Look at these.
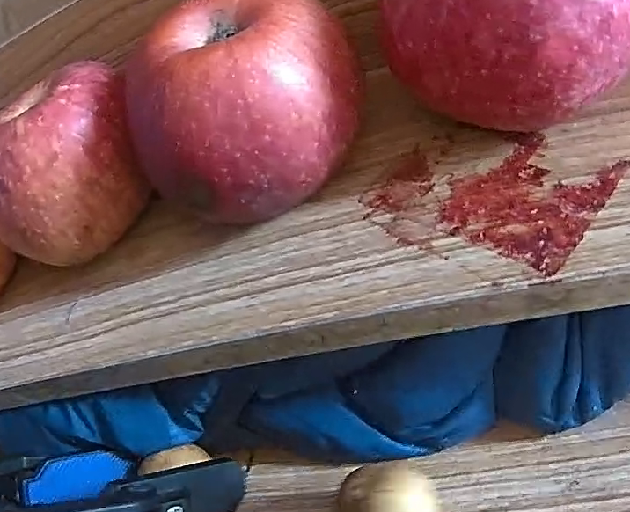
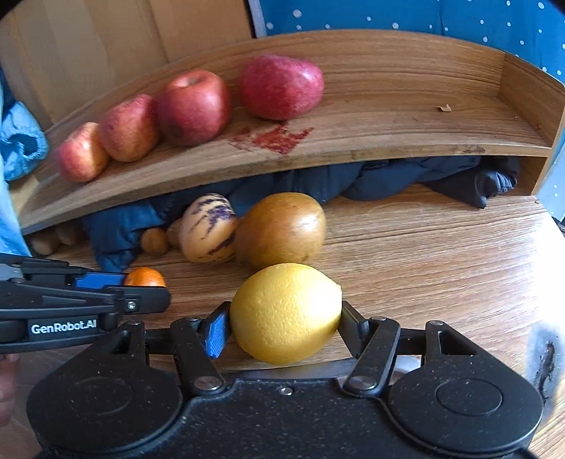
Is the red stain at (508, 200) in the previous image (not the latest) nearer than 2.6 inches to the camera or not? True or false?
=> False
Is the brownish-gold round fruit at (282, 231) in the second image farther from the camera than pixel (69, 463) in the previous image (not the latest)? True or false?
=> False
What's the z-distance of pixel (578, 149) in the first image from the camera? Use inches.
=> Around 6.3 inches
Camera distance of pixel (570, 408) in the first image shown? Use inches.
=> Around 6.8 inches
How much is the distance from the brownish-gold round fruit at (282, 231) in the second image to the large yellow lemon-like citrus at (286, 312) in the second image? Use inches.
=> Around 2.6 inches
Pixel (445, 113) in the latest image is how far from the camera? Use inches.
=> Around 7.5 inches
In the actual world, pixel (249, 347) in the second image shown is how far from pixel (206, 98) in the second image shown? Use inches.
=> Around 6.9 inches
